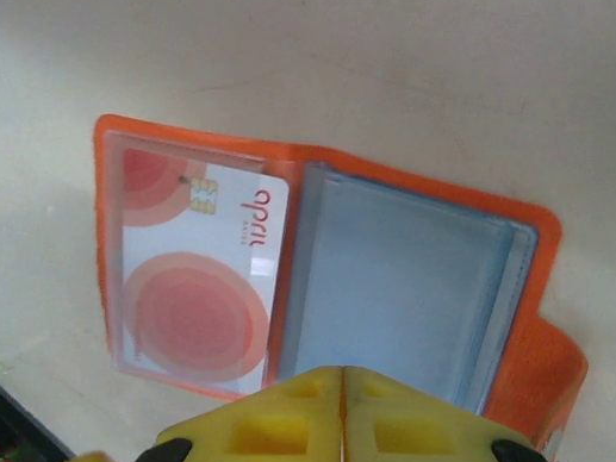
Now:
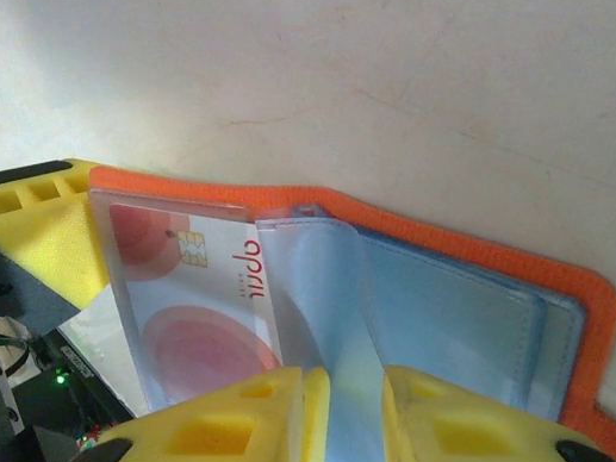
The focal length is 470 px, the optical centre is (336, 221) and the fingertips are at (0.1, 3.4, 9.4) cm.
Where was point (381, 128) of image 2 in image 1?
[329, 83]
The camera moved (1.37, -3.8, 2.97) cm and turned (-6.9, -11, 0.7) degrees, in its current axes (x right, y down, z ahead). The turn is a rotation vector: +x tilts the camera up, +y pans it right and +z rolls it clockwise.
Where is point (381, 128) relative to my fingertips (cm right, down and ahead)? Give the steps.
Match in image 1: (329, 83)
Lens distortion: small
Without the rotation = (329, 83) rotated by (6.9, 11, -0.7) degrees = (420, 16)
Shift in y = 16 - 128 = -112 px
Pixels from centre = 16 - 221 = -205 px
Depth = (focal length * move down - pixels from centre * move ahead) / shift = (470 * (-3.8) - (-205) * 2.97) / (-112) = (-1786 - (-608.85)) / (-112) = -1177.15 / (-112) = 10.5 cm
Right of the camera = (x - centre x) * depth / focal length = (381 - 336) * 10.5 / 470 = 1.0 cm
Down from the camera = (y - centre y) * depth / focal length = (128 - 221) * 10.5 / 470 = -2.1 cm
From the fingertips = (right, down, depth) - fingertips = (1.0, -2.1, 10.5) - (0.1, 3.4, 9.4) = (0.9, -5.5, 1.1) cm
Between the fingers? no
